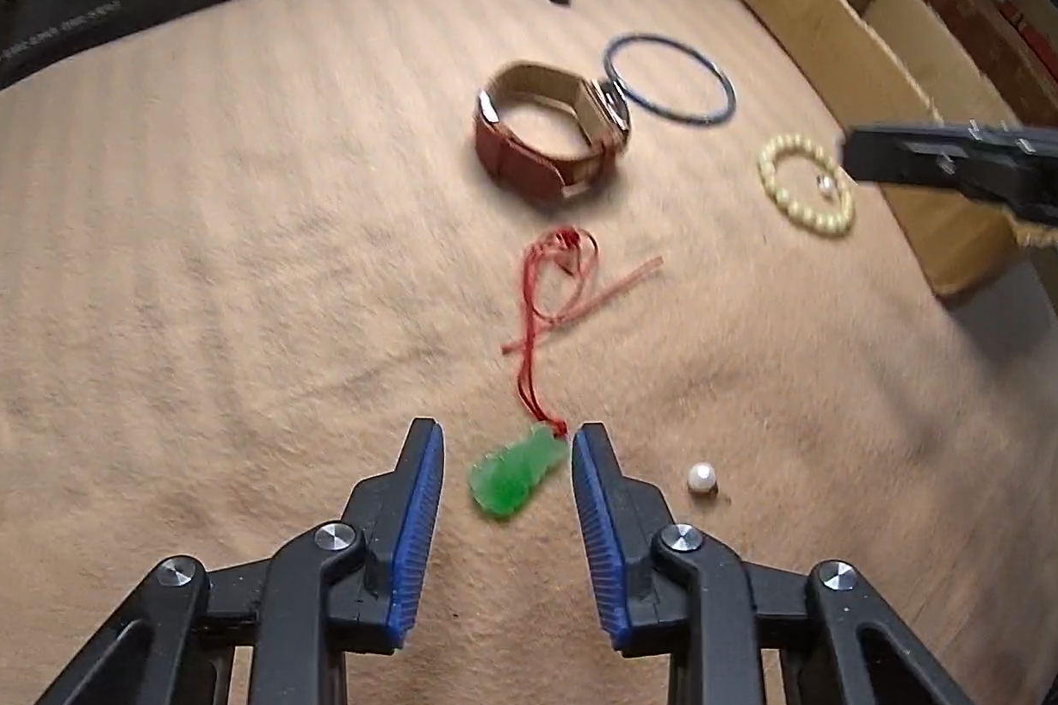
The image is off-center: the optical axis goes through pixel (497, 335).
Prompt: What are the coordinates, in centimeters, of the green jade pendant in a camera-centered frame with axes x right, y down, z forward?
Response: [0.3, 4.9, 14.8]

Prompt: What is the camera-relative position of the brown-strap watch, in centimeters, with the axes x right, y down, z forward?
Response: [1.2, -4.4, 18.5]

